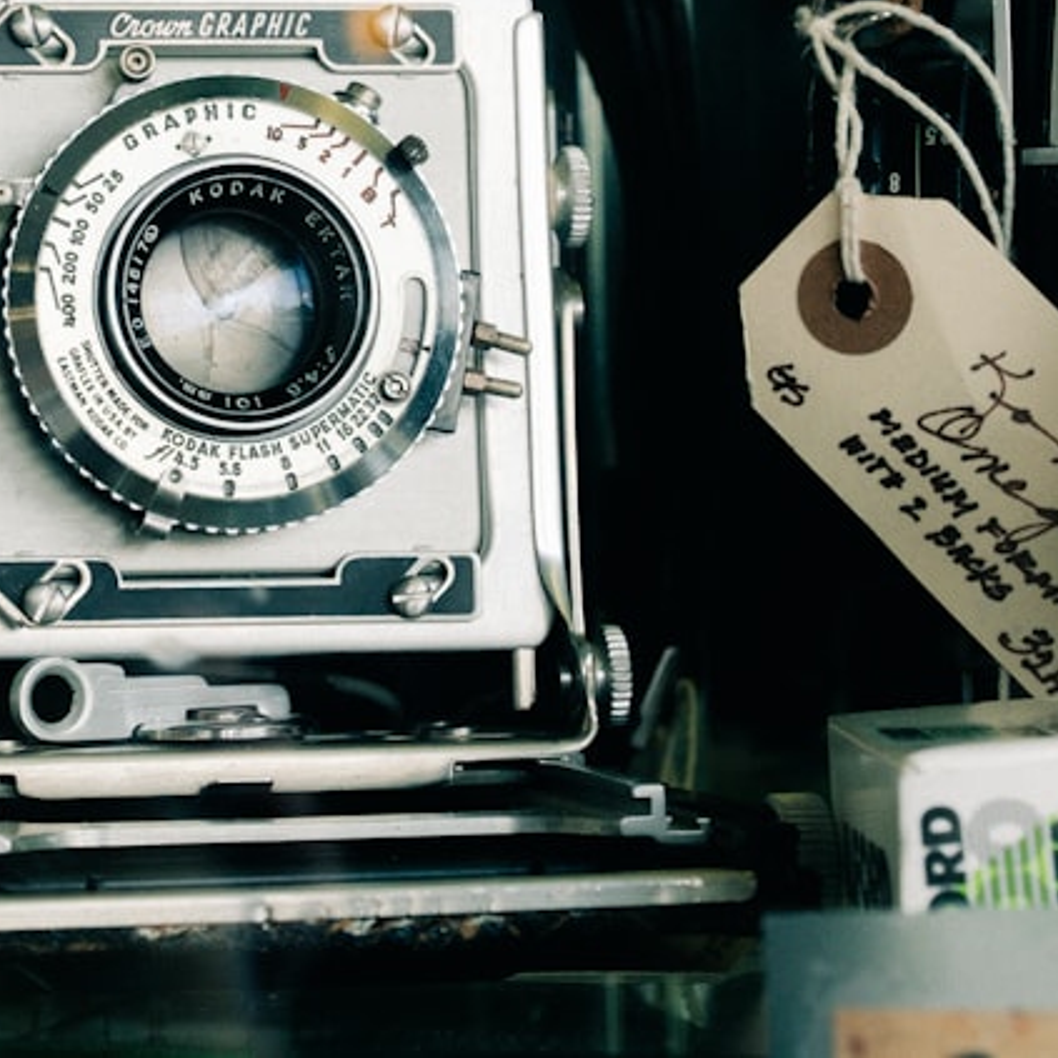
How wide must the gripper open to fit around the camera lens at (x=231, y=301), in millimeters?
=> 59 mm
